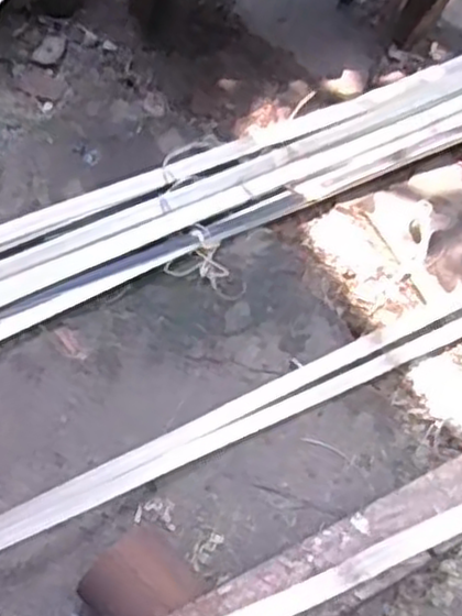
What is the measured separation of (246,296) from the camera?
2.591 ft

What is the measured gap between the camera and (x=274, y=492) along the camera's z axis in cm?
68.6

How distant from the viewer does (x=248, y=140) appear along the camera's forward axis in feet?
2.986

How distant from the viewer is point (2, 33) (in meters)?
0.961

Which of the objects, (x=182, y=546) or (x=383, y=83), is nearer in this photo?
(x=182, y=546)

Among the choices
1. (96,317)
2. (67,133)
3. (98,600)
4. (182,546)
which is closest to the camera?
(98,600)

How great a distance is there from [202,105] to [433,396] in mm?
429

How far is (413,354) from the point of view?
77.1 centimetres

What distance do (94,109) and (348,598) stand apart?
612mm

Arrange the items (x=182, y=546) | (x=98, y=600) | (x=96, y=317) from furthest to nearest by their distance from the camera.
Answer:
1. (x=96, y=317)
2. (x=182, y=546)
3. (x=98, y=600)

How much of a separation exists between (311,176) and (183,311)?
21.1 centimetres

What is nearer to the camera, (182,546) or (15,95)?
(182,546)

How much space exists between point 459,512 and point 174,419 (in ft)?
0.814

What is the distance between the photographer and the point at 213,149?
2.941 ft

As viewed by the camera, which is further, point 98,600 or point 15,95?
point 15,95

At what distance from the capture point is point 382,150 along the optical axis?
891mm

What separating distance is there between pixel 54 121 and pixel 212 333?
0.330 meters

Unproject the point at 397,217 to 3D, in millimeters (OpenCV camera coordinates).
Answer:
(170, -92, 867)

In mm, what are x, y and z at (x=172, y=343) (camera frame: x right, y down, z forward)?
(-55, 34, 763)

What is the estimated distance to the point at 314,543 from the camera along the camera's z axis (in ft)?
1.944

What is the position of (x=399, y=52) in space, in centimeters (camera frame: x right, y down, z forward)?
(19.8, -30.1, 100.7)

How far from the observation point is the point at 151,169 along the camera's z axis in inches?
34.34

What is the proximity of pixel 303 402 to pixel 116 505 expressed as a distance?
188 millimetres
